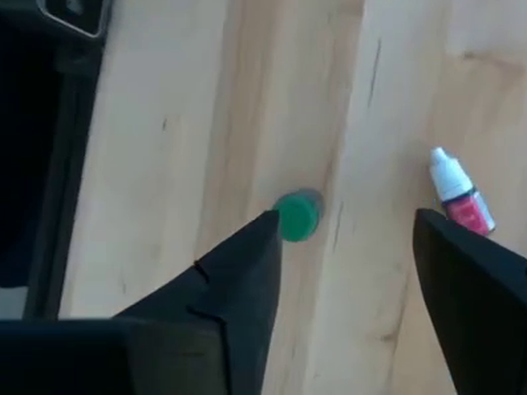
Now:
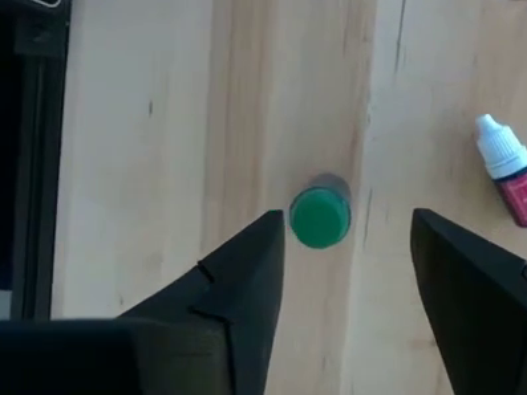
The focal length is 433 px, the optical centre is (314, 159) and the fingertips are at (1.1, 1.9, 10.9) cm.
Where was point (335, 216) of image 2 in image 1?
[306, 215]
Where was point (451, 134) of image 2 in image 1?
[410, 162]
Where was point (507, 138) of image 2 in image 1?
[454, 168]
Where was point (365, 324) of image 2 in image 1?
[331, 318]
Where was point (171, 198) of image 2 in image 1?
[175, 201]
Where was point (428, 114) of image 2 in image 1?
[392, 144]
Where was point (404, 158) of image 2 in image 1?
[371, 179]
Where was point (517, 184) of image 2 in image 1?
[459, 206]
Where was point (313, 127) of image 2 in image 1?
[298, 149]
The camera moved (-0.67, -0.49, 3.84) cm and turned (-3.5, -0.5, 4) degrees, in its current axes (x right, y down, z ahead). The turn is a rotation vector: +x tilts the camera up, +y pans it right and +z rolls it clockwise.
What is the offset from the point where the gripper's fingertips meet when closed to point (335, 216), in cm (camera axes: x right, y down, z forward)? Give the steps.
Match in image 1: (306, 215)
Lens distortion: small
Without the rotation = (306, 215) rotated by (3.5, 0.5, -4) degrees = (313, 189)
Shift in y = 189 - 216 = -27 px
Pixels from centre = 189 - 159 = 30 px
Depth = (focal length · move down - pixels from centre · move ahead) / shift = (433 · (-0.49) - 30 · 3.84) / (-27) = (-212.17 - 115.2) / (-27) = -327.37 / (-27) = 12.1 cm
Right of the camera = (x - centre x) · depth / focal length = (335 - 314) · 12.1 / 433 = 0.6 cm
Down from the camera = (y - centre y) · depth / focal length = (216 - 159) · 12.1 / 433 = 1.6 cm
Offset = (right, down, depth) - fingertips = (0.6, 1.6, 12.1) - (1.1, 1.9, 10.9) = (-0.5, -0.3, 1.2) cm
Would the fingertips close on that exact spot? maybe
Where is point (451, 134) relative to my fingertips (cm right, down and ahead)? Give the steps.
Match in image 1: (410, 162)
Lens distortion: small
Without the rotation = (410, 162) rotated by (3.5, 0.5, -4) degrees = (413, 129)
Shift in x = 413 - 451 = -38 px
Pixels from centre = 413 - 314 = 99 px
Depth = (focal length · move right - pixels from centre · move ahead) / shift = (433 · (-0.67) - 99 · 3.84) / (-38) = (-290.11 - 380.16) / (-38) = -670.27 / (-38) = 17.6 cm
Right of the camera = (x - centre x) · depth / focal length = (451 - 314) · 17.6 / 433 = 5.6 cm
Down from the camera = (y - centre y) · depth / focal length = (134 - 159) · 17.6 / 433 = -1.0 cm
Offset = (right, down, depth) - fingertips = (5.6, -1.0, 17.6) - (1.1, 1.9, 10.9) = (4.5, -2.9, 6.7) cm
Would the fingertips close on that exact spot? no
